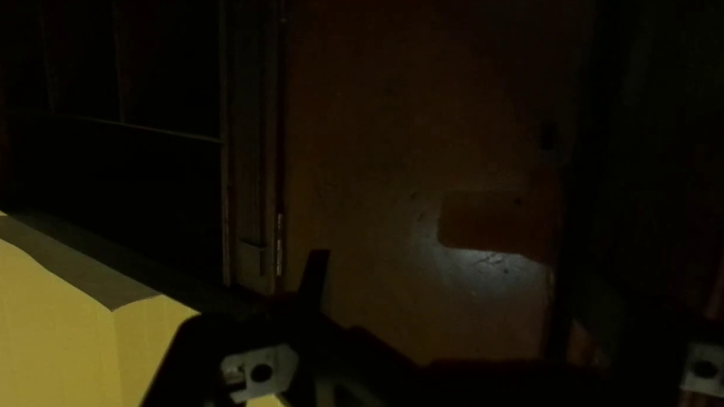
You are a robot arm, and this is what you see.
Input: I'd like to know the distance between the spot at pixel (x=119, y=322) and the small brown door panel located at (x=371, y=140).
Output: roughly 108.7 centimeters
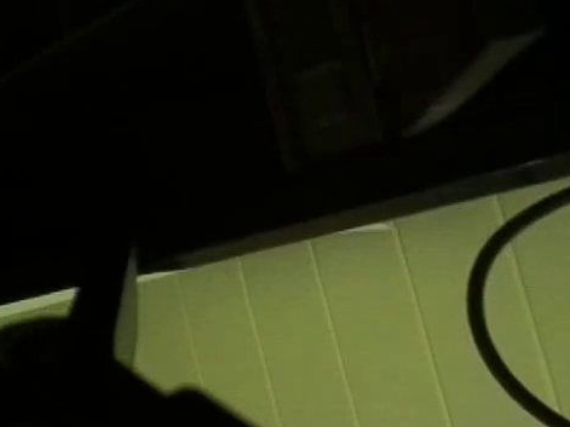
Input: I'd like to know the distance between the spot at pixel (x=335, y=357) and the spot at pixel (x=523, y=171).
Output: roughly 48.7 centimeters
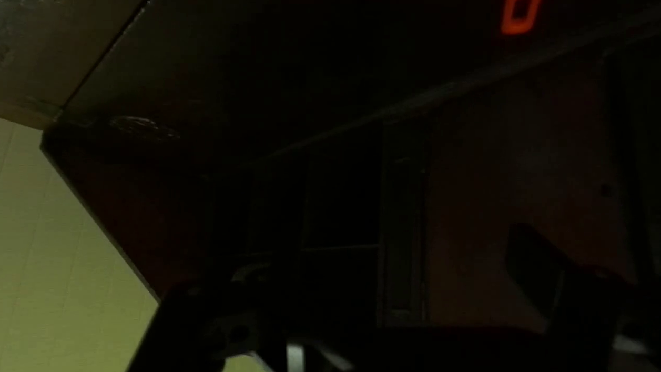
Input: I'd like to know the distance between the panel located at (x=484, y=206) and the spot at pixel (x=4, y=130).
Output: roughly 99.9 centimeters
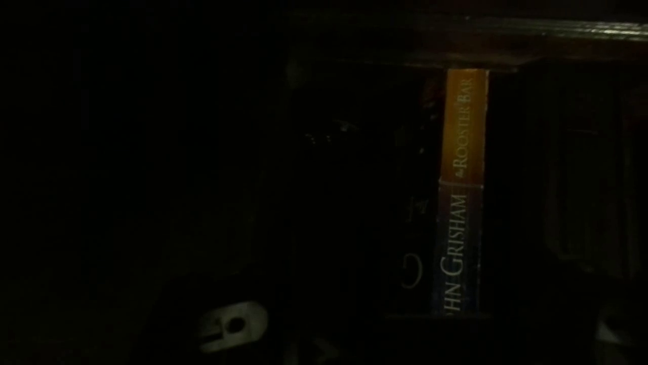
Input: I'd like to know the distance between the book located at (x=460, y=203) and the spot at pixel (x=576, y=129).
Output: roughly 7.3 centimeters
